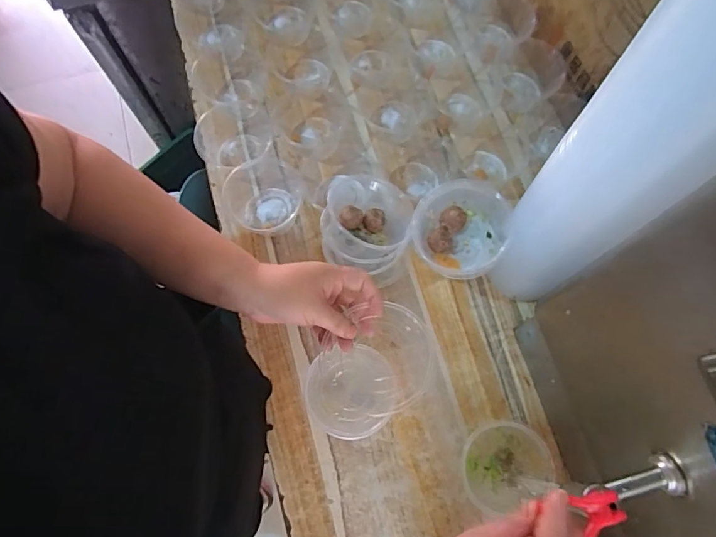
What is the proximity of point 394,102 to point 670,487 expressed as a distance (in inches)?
24.36

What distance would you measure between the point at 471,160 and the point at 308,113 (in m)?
0.270

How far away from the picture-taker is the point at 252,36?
761 mm

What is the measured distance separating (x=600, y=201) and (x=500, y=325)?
0.857 ft

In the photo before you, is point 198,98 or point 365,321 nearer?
point 365,321

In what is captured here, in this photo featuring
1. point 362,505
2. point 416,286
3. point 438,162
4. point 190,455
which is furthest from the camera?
point 438,162

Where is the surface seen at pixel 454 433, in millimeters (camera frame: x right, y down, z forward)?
(125, 215, 577)

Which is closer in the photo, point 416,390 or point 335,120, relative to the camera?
point 416,390

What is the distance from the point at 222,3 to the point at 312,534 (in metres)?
0.829

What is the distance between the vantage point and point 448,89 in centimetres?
75.7

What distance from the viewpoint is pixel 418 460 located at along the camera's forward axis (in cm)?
56.7

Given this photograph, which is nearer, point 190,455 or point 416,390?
point 190,455

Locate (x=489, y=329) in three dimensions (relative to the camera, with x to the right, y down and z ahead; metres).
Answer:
(0.183, 0.085, 0.626)

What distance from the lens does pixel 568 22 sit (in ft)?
2.220

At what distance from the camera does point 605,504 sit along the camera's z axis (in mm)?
316

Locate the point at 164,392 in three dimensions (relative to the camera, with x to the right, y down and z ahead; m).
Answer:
(-0.160, 0.103, 0.373)

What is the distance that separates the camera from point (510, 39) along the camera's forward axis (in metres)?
0.733

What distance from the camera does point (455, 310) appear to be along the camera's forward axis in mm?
636

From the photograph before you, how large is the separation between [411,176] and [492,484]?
0.440 meters

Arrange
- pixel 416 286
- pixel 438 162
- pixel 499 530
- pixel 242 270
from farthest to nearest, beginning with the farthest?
pixel 438 162
pixel 416 286
pixel 242 270
pixel 499 530

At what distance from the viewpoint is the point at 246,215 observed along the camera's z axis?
67.2 cm

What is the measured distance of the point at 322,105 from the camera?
2.439 ft

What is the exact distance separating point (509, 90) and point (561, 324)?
41.9cm
